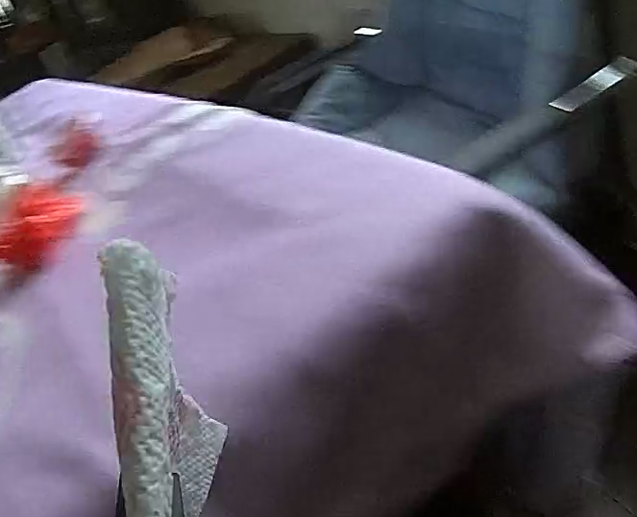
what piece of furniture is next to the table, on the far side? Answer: A blue chair with armrests is next to the table.
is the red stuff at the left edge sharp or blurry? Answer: It's blurry, most likely from motion.
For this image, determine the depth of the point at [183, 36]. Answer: About 1588 millimetres.
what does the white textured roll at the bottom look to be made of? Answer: Paper towel
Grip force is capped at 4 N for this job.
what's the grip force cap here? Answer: The grip force is capped at 4 N.
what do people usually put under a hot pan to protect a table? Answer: A trivet
